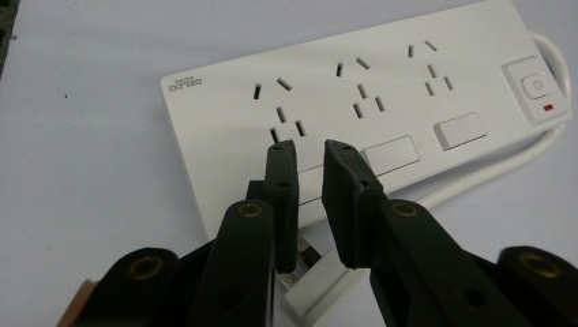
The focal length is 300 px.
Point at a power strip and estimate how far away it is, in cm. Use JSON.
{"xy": [430, 89], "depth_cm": 15.4}
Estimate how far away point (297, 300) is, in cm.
11.5
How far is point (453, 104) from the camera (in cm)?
15.5
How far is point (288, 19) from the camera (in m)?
0.178
